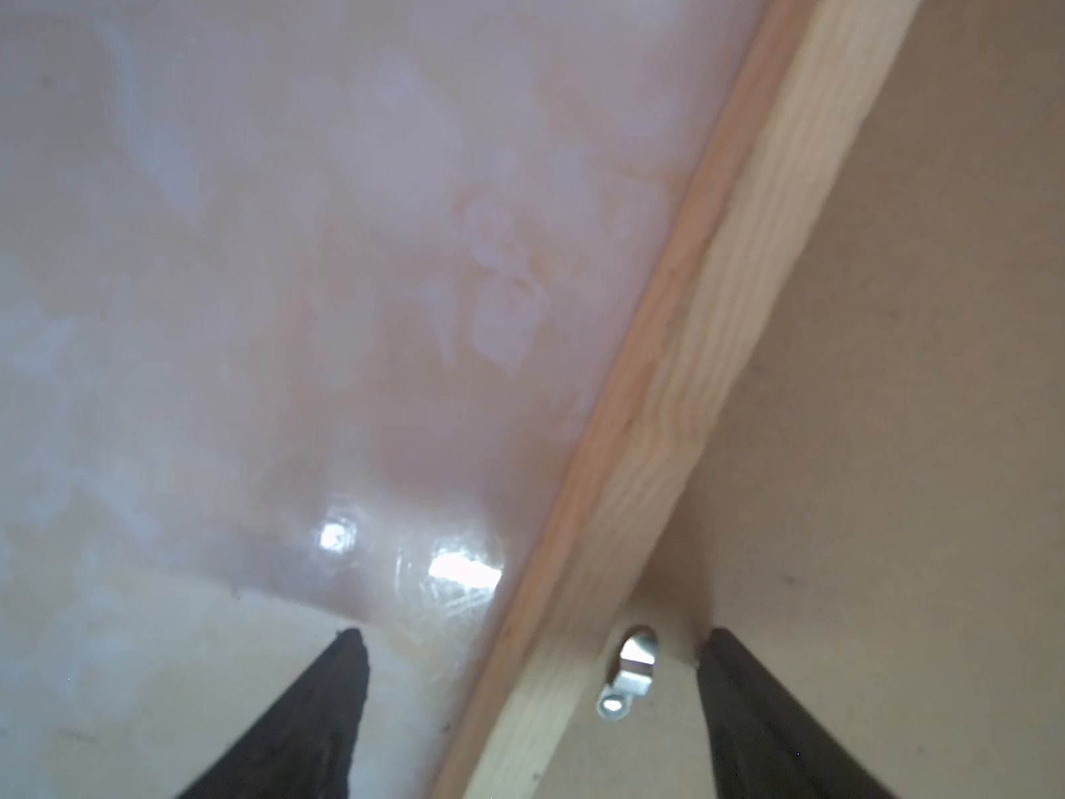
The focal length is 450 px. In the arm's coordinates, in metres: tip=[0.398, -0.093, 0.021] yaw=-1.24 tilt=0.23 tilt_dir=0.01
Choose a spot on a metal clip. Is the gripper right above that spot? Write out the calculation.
Metal clip: pixel (631, 668)
Going straight down, the gripper lands at: (523, 621)
Error right in the picture ~ 0.025 m
Error up in the picture ~ -0.012 m
Picture right, in the arm's axes = (cos(yaw), sin(yaw)) = (cos(-1.24), sin(-1.24)) = (0.325, -0.946)
Picture up, in the arm's axes = (-sin(yaw), cos(yaw)) = (0.946, 0.325)
Move = error right * picture right + error up * picture up = 0.025 * (0.325, -0.946) + (-0.012) * (0.946, 0.325) = (-0.003, -0.028) m
New position = tip + move = (0.398, -0.093) + (-0.003, -0.028) = (0.395, -0.121) m
Length of the move = sqrt((-0.003)**2 + (-0.028)**2) = 0.028 m
Lined up (within 0.02 m)? 0.028 >= 0.02, so no
